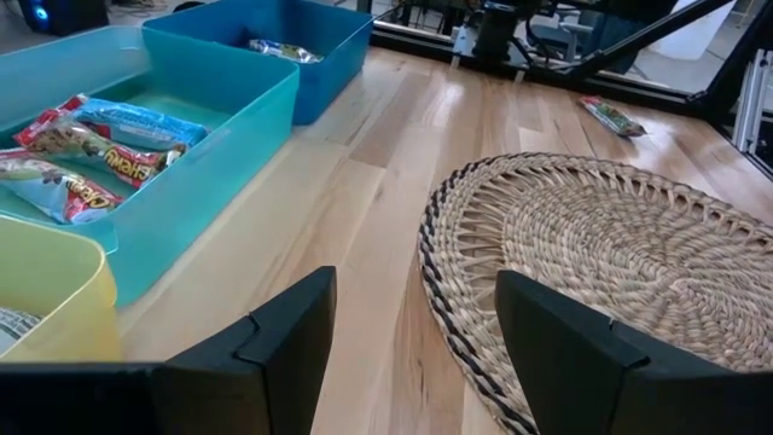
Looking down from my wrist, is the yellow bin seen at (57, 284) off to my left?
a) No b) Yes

b

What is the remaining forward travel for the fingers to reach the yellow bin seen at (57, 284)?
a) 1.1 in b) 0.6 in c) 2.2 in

c

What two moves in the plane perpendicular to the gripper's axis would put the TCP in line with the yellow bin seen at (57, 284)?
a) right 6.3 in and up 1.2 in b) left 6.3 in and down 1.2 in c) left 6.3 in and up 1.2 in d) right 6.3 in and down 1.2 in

b

